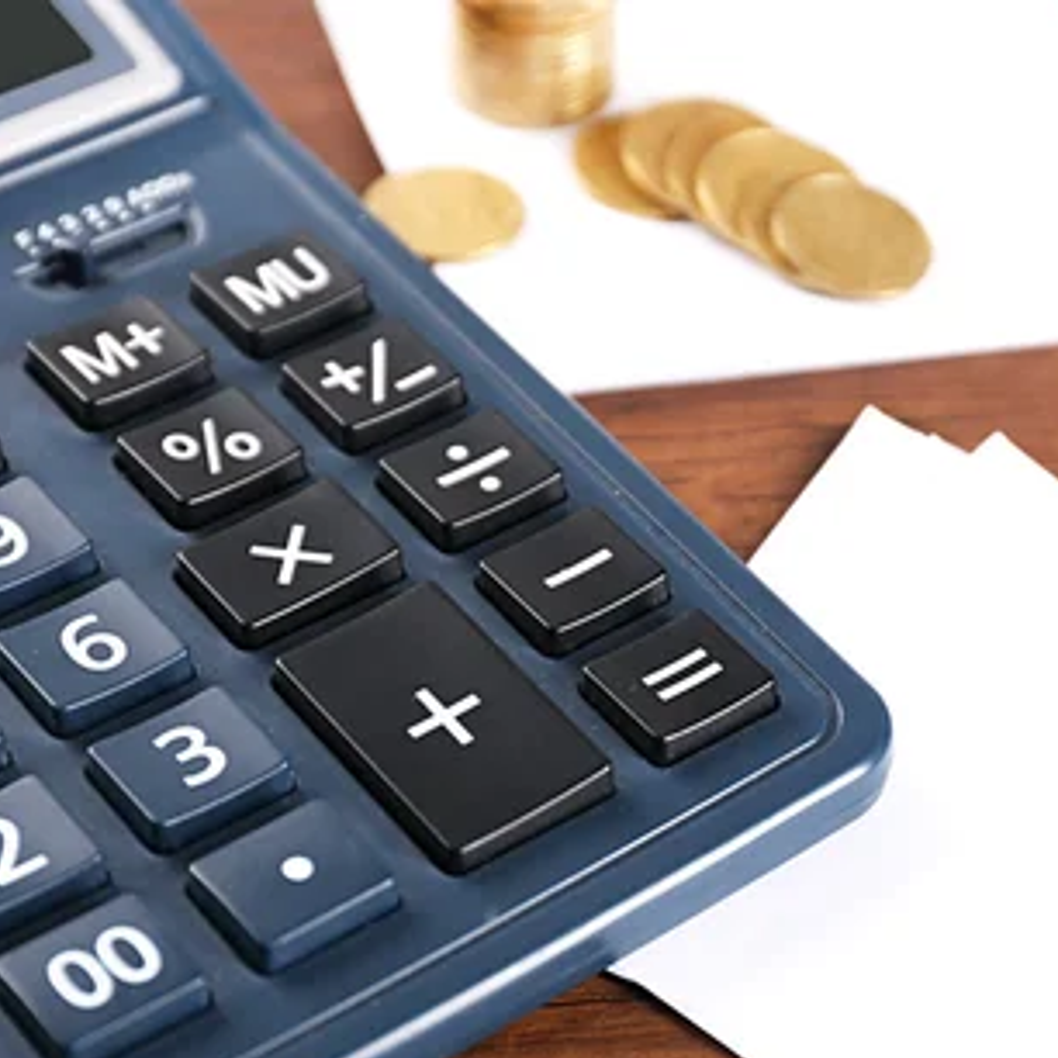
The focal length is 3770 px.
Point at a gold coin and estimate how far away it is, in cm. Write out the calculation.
Pixel: (447, 212)
Edges: (364, 198), (523, 223)
Span in the image = √((523 - 364)² + (223 - 198)²) = 161 px
Real span ≈ 2.3 cm
Depth = focal length × real span / span in the image = 3770 × 2.3 / 161 = 53.9 cm
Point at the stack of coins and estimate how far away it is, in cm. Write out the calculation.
Pixel: (758, 195)
Edges: (586, 129), (928, 264)
Span in the image = √((928 - 586)² + (264 - 129)²) = 368 px
Real span ≈ 5.5 cm
Depth = focal length × real span / span in the image = 3770 × 5.5 / 368 = 56.3 cm
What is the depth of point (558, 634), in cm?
45.1
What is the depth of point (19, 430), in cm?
46.2
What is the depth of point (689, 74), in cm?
58.7
